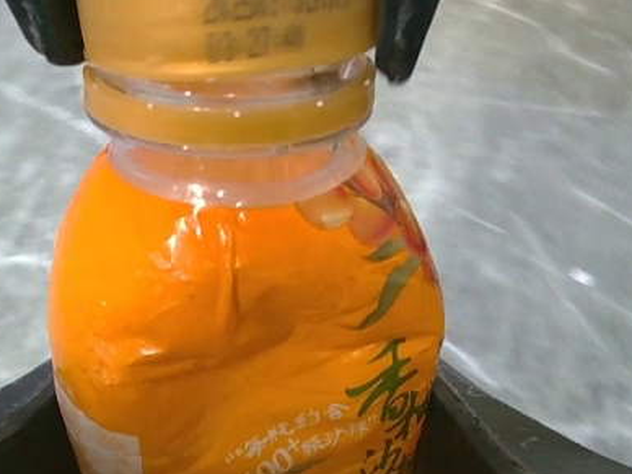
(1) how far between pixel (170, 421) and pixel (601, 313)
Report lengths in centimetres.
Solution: 31.9cm.
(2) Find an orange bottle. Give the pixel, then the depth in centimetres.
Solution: (250, 373), 8.9cm
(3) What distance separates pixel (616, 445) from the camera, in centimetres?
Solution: 32.0cm.
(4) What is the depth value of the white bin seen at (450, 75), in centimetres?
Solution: I can't see the white bin here.
